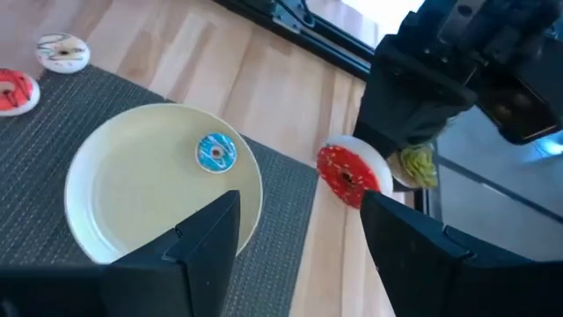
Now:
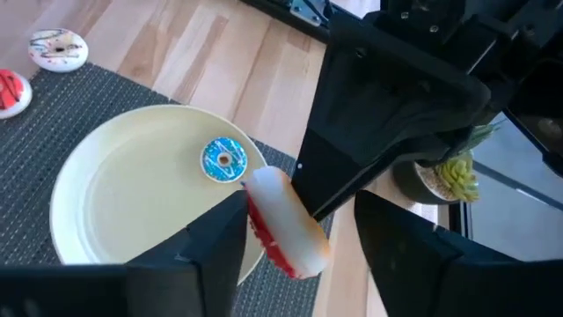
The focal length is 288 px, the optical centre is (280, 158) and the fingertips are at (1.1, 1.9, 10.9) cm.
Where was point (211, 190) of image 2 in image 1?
[205, 180]
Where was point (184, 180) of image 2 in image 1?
[181, 171]
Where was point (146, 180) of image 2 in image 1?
[147, 171]
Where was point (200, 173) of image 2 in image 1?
[195, 165]
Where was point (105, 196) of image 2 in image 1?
[110, 185]
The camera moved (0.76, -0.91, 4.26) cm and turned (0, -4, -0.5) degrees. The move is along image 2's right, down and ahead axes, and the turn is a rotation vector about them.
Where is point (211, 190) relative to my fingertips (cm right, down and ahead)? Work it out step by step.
Match in image 1: (205, 180)
Lens distortion: small
Corrected for the turn = (205, 180) rotated by (0, 4, 0.5) degrees = (226, 179)
Shift in x = 226 - 211 = 15 px
Pixels from centre = 226 - 280 = -54 px
Depth = (focal length × move right - pixels from centre × move ahead) / shift = (288 × 0.76 - (-54) × 4.26) / 15 = (218.88 - (-230.04)) / 15 = 448.92 / 15 = 29.9 cm
Right of the camera = (x - centre x) × depth / focal length = (211 - 280) × 29.9 / 288 = -7.2 cm
Down from the camera = (y - centre y) × depth / focal length = (190 - 158) × 29.9 / 288 = 3.3 cm
From the fingertips = (right, down, depth) - fingertips = (-7.2, 3.3, 29.9) - (1.1, 1.9, 10.9) = (-8.3, 1.4, 19.0) cm
Would closing now pinch that exact spot? no
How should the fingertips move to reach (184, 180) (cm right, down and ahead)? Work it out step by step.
Match in image 1: (181, 171)
Lens distortion: small
Corrected for the turn = (181, 171) rotated by (0, 4, 0.5) degrees = (203, 170)
Shift in x = 203 - 184 = 19 px
Pixels from centre = 203 - 280 = -77 px
Depth = (focal length × move right - pixels from centre × move ahead) / shift = (288 × 0.76 - (-77) × 4.26) / 19 = (218.88 - (-328.02)) / 19 = 546.9 / 19 = 28.8 cm
Right of the camera = (x - centre x) × depth / focal length = (184 - 280) × 28.8 / 288 = -9.6 cm
Down from the camera = (y - centre y) × depth / focal length = (180 - 158) × 28.8 / 288 = 2.2 cm
From the fingertips = (right, down, depth) - fingertips = (-9.6, 2.2, 28.8) - (1.1, 1.9, 10.9) = (-10.7, 0.3, 17.9) cm
Would closing now pinch that exact spot? no
